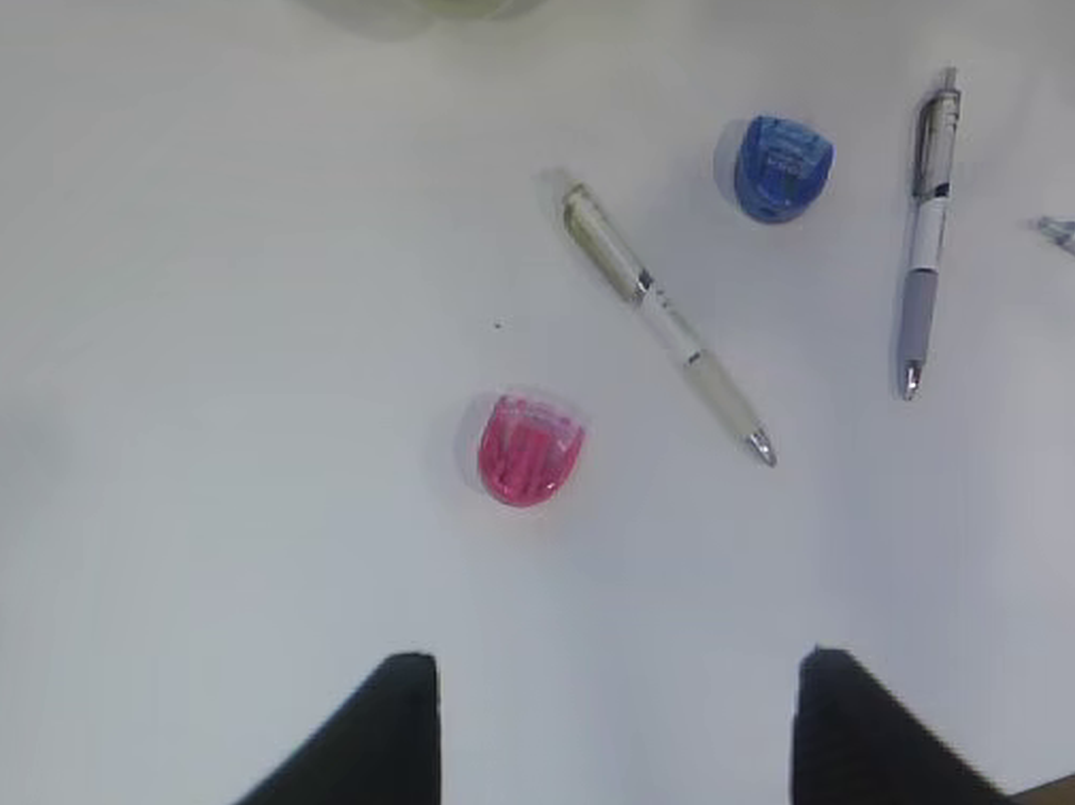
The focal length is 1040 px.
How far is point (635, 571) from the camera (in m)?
0.415
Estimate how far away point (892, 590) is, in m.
0.430
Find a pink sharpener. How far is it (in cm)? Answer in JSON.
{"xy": [535, 437], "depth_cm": 40.3}
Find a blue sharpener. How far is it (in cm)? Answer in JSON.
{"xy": [784, 160], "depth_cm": 42.9}
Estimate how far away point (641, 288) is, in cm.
42.4
